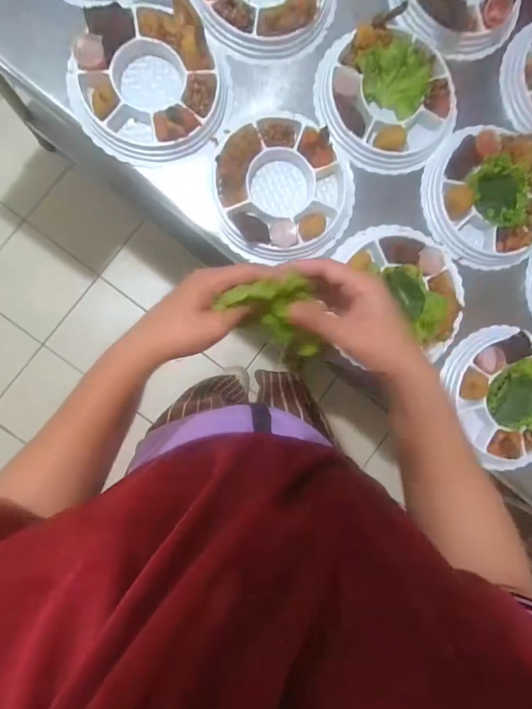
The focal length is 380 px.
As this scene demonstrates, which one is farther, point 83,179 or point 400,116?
point 83,179

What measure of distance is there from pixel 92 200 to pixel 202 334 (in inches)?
47.34

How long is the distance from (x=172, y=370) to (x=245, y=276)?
1026 millimetres

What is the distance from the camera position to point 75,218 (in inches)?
50.49

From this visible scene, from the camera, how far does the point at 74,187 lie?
1241 millimetres

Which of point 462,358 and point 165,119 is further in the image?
point 462,358

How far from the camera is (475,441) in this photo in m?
0.595

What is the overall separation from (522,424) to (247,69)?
2.288 feet

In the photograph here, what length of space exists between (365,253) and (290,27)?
0.352m

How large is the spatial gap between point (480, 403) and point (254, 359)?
0.867 m

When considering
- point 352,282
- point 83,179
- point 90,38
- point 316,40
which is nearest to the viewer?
point 352,282

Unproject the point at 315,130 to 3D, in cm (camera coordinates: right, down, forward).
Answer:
(7.4, -33.1, 55.6)

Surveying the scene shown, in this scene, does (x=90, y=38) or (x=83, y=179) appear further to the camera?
(x=83, y=179)

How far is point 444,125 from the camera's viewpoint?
0.596 meters

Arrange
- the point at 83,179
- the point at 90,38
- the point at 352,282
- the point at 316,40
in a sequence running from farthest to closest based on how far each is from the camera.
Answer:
the point at 83,179 → the point at 316,40 → the point at 90,38 → the point at 352,282

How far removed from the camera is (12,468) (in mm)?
297

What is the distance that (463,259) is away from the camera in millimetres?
615

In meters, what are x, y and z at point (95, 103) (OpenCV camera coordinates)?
(-0.233, -0.342, 0.514)

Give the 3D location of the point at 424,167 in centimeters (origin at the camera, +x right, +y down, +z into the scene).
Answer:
(25.3, -29.9, 60.3)

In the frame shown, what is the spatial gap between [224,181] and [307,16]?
0.280 meters

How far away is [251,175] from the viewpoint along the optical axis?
22.14 inches

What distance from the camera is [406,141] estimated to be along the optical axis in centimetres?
58.6

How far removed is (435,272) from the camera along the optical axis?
58.0 centimetres
